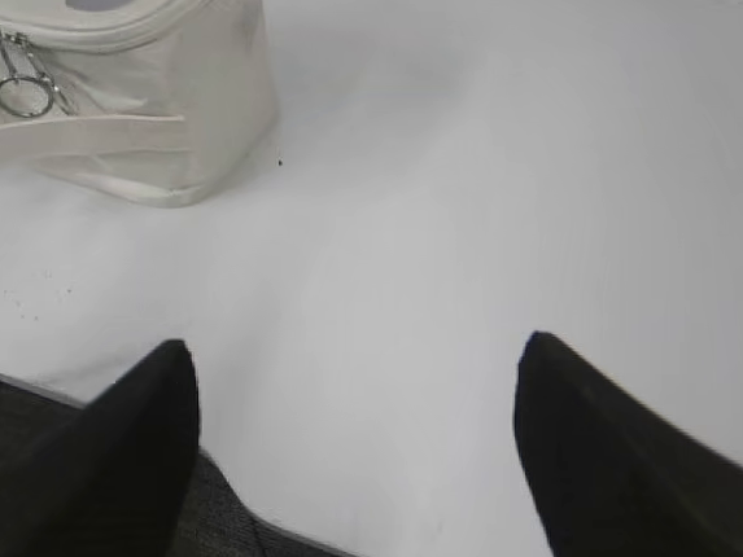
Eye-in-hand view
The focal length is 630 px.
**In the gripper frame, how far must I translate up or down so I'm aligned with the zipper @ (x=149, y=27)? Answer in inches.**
1.7 in up

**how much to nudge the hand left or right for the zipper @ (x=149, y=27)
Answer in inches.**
4.0 in to the left

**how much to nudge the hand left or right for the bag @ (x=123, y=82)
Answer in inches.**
4.9 in to the left

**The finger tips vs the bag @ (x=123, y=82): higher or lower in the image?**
lower

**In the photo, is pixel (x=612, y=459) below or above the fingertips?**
below

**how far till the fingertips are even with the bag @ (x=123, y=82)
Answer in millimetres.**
258 mm

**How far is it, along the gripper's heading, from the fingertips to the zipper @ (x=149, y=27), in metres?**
0.247 m

